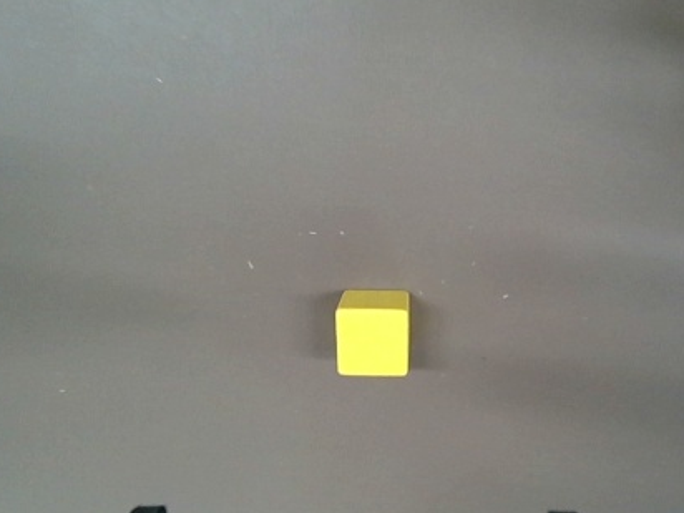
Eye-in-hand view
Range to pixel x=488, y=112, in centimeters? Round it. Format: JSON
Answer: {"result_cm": 45}
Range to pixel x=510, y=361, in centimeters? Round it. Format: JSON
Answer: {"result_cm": 49}
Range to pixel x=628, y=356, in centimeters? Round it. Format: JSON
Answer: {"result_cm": 47}
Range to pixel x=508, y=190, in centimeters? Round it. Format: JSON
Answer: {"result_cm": 46}
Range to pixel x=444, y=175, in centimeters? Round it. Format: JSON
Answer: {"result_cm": 46}
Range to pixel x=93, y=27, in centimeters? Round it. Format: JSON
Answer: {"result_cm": 47}
